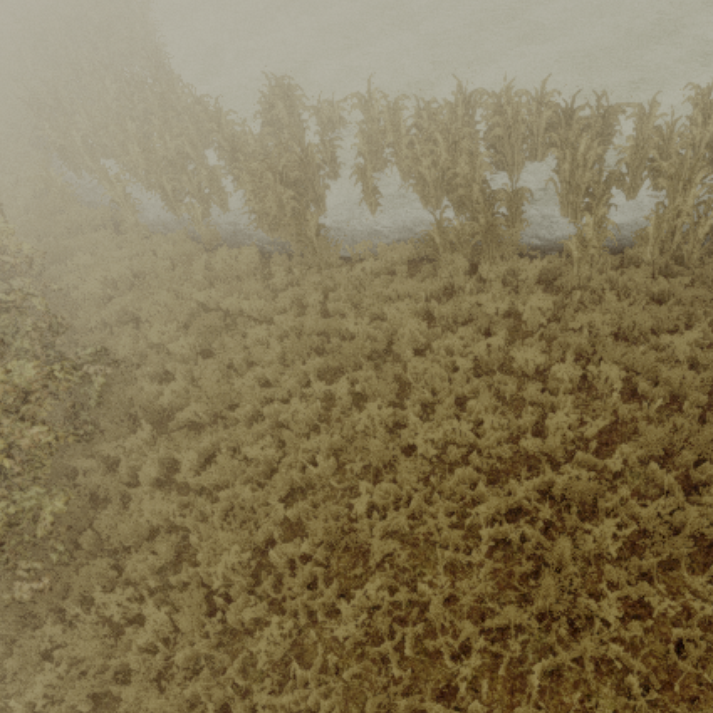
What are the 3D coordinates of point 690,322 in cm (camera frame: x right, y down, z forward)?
(546, -54, 837)

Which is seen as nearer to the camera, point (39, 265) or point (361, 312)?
point (361, 312)

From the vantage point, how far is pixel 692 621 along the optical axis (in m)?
5.74

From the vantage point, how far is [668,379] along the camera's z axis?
24.8 feet

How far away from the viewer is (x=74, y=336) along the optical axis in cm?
1115

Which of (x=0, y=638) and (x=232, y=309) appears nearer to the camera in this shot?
(x=0, y=638)

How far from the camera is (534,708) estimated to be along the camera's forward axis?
5.34m

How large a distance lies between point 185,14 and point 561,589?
29.9 m

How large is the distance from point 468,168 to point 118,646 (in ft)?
32.4

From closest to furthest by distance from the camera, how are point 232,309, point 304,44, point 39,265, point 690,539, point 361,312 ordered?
point 690,539, point 361,312, point 232,309, point 39,265, point 304,44

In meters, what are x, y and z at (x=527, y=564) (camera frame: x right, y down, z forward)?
(2.15, 2.61, 6.44)

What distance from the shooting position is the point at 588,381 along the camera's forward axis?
8.22m

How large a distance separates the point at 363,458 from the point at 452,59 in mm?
15040

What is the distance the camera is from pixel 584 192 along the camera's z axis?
10137 mm

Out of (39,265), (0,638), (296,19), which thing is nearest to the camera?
(0,638)

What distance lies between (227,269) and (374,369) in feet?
14.9

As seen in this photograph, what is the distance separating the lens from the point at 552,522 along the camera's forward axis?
22.9 ft

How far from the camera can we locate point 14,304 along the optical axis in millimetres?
9104

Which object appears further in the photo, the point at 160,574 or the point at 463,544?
the point at 160,574

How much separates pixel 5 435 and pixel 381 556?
5.22m

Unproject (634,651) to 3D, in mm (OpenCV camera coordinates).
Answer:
(3226, 3418, 5793)

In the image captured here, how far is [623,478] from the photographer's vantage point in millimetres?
7098

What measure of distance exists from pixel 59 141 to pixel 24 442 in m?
12.3
